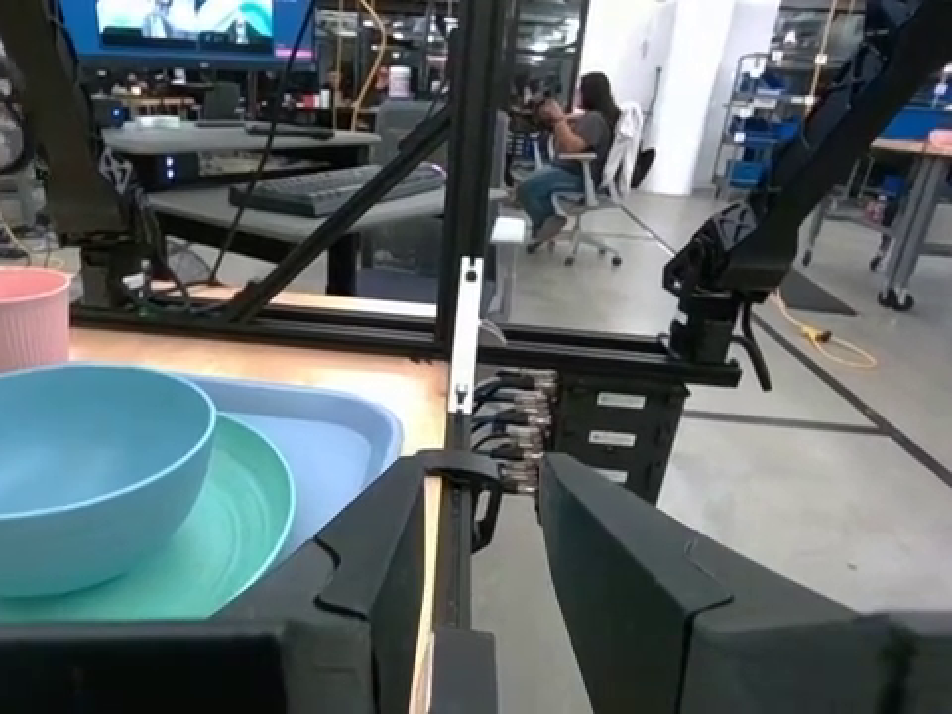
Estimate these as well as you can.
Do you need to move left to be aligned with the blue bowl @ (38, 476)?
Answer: Yes
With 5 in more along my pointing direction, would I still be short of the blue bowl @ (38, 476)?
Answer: Yes
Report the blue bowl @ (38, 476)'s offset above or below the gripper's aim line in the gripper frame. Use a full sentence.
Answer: In gripper coordinates, the vertical delta from the gripper's pointing axis to the blue bowl @ (38, 476) is 4.9 in down.
